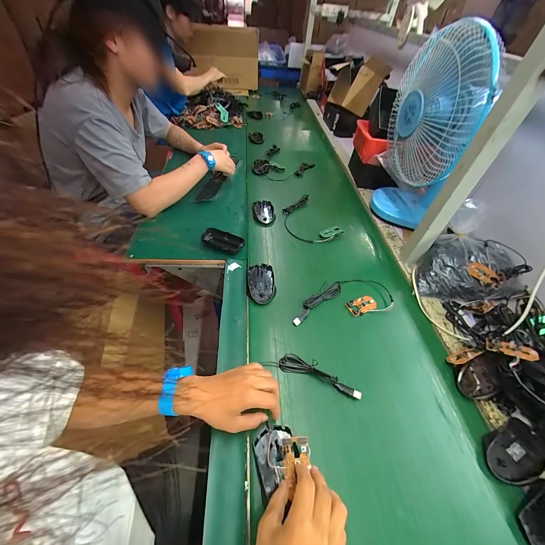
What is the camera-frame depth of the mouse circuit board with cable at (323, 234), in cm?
76.0
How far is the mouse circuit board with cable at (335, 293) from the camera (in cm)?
56.5
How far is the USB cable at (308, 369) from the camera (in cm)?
44.7
